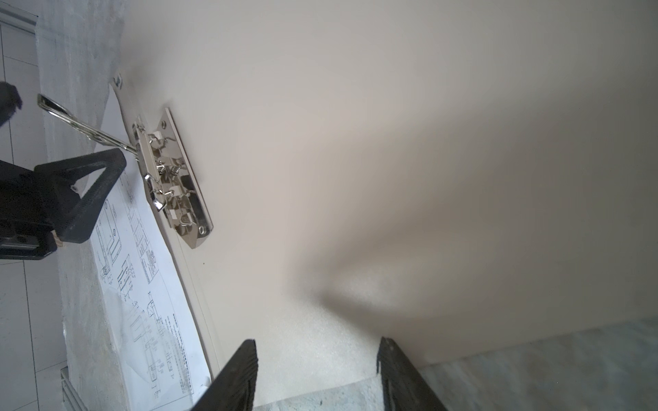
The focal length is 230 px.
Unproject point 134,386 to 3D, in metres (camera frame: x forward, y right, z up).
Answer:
(0.279, -0.223, -0.190)

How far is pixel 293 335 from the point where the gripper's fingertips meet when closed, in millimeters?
36

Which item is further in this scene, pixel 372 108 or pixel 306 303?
pixel 306 303

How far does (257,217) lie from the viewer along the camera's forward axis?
13.4 centimetres

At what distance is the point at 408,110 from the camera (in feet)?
0.284

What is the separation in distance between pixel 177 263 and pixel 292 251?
0.425 feet

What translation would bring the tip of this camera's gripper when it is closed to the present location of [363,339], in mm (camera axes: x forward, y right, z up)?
(10, 21, 0)

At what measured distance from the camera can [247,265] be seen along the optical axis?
0.142 m

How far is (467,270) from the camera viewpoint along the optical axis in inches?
3.17

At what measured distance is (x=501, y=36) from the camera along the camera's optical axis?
7.1cm

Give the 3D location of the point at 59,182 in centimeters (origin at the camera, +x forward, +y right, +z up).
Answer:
(20.9, -23.3, 3.2)

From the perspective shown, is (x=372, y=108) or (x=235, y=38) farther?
(x=235, y=38)

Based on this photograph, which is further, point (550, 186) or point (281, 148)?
point (281, 148)

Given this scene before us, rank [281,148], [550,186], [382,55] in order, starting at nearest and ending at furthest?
[550,186], [382,55], [281,148]

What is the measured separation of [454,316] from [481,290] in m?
0.013

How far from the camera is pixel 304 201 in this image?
115 millimetres

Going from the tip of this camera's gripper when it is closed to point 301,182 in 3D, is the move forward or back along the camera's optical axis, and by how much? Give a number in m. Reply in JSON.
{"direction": "forward", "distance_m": 0.021}

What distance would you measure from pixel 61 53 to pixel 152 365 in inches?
19.07

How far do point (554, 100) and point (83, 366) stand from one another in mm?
706

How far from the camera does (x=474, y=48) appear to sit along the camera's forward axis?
75 mm

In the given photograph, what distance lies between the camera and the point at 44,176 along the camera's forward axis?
0.202 m

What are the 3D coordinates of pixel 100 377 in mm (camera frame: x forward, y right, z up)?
(372, -351, -239)

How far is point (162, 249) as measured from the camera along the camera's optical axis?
0.209 m

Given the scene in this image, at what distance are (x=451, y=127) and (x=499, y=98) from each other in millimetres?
14

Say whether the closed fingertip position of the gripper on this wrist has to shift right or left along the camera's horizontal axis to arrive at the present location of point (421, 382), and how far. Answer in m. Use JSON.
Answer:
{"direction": "right", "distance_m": 0.032}

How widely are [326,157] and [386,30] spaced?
0.166 feet

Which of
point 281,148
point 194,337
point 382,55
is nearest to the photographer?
point 382,55
